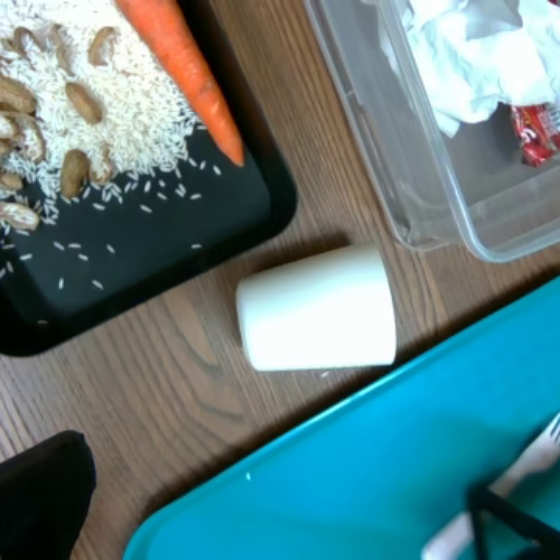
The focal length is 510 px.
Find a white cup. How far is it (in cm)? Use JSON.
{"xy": [313, 305], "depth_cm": 28.0}
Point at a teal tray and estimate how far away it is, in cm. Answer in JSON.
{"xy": [349, 490], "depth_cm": 36.7}
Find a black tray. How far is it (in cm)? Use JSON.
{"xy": [175, 241], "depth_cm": 31.6}
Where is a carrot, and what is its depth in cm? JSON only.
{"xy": [175, 59], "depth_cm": 28.1}
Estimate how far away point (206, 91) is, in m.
0.29
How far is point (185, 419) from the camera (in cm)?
33.3
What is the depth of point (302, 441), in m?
0.35
